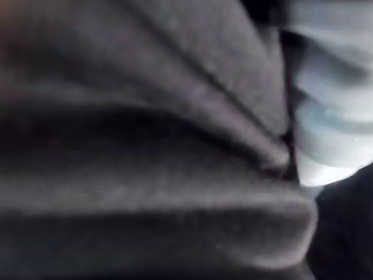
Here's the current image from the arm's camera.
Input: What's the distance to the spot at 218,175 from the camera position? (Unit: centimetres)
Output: The estimated depth of the spot at 218,175 from the camera is 6.2cm.
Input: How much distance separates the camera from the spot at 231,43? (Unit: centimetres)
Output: The camera sees the spot at 231,43 at a depth of 6.0cm.
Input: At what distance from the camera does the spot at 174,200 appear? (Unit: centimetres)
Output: From the lens, the spot at 174,200 is about 7.3cm away.
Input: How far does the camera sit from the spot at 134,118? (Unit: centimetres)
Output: In this image, the depth of the spot at 134,118 is roughly 7.5cm.
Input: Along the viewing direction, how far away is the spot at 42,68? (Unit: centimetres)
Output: The spot at 42,68 sits 6.8cm from the camera.
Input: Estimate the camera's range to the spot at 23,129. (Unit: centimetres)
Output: Judging by eye, the spot at 23,129 is 5.4cm from the camera.
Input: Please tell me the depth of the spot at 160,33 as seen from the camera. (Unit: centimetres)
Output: Looking through the camera, the spot at 160,33 is about 6.9cm away.
